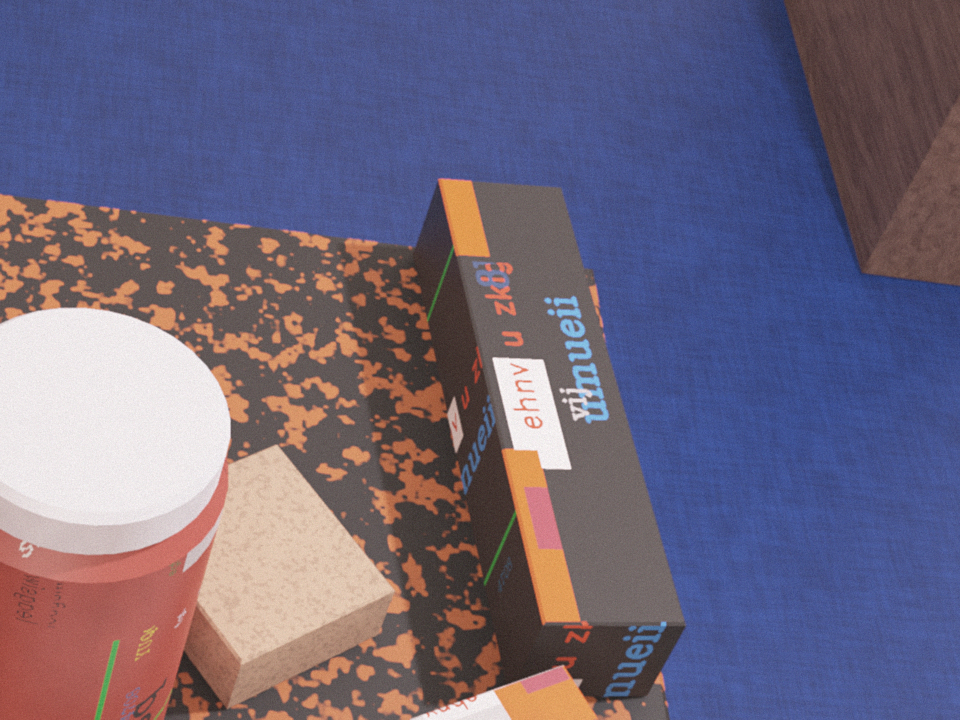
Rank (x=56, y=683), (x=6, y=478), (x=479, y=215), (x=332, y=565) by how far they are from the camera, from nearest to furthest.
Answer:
(x=6, y=478), (x=56, y=683), (x=332, y=565), (x=479, y=215)

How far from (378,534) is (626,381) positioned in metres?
1.124

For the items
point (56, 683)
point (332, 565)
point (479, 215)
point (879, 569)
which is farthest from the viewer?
point (879, 569)

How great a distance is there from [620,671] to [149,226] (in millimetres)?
226

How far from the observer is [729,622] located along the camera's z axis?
1.641 metres

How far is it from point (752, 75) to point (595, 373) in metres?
1.472

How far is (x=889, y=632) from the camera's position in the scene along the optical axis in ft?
5.499

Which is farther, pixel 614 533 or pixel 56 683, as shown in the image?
pixel 614 533

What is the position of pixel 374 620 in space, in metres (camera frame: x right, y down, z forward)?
(-0.031, 0.076, 0.636)

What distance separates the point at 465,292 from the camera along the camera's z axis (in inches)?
27.58

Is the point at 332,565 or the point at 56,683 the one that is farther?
the point at 332,565

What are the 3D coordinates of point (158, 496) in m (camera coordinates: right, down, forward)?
(-0.073, 0.031, 0.495)

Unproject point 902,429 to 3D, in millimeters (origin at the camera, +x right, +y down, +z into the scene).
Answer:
(356, 59, 1834)

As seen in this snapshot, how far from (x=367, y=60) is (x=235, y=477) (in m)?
1.371

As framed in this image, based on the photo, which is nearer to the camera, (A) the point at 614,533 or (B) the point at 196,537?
(B) the point at 196,537

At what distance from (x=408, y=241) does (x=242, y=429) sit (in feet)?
3.775

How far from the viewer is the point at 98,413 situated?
19.97 inches

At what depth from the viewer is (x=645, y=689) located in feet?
2.145

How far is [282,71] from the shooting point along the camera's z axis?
1937 mm

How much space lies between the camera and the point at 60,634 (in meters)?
0.513

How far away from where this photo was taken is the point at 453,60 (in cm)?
201.1

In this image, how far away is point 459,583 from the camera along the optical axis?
0.668 metres

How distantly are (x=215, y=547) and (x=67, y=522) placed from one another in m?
0.139
